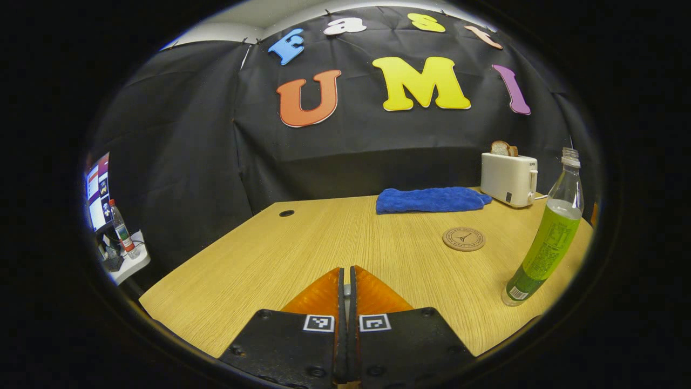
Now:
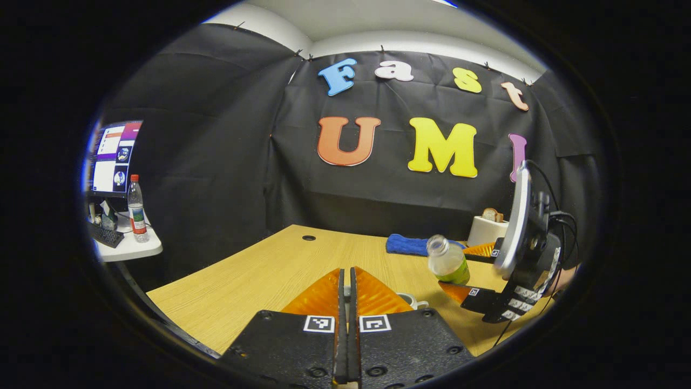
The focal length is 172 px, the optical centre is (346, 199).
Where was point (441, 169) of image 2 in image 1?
[425, 104]
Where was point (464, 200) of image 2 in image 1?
[464, 136]
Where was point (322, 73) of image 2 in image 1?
[271, 49]
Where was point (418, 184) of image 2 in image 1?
[401, 125]
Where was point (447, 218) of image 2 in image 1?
[448, 158]
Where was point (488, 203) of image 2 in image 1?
[494, 137]
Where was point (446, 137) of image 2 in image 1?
[420, 71]
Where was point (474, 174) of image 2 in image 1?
[467, 105]
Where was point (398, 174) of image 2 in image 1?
[374, 118]
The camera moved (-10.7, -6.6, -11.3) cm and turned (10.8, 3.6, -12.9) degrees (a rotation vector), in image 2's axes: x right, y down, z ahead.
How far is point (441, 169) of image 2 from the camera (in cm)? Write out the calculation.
Same point in image 1: (425, 104)
Lens distortion: too large to triangulate
Estimated depth ~ 67.1 cm
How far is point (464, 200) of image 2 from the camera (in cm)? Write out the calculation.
Same point in image 1: (464, 136)
Lens distortion: too large to triangulate
Estimated depth ~ 63.5 cm
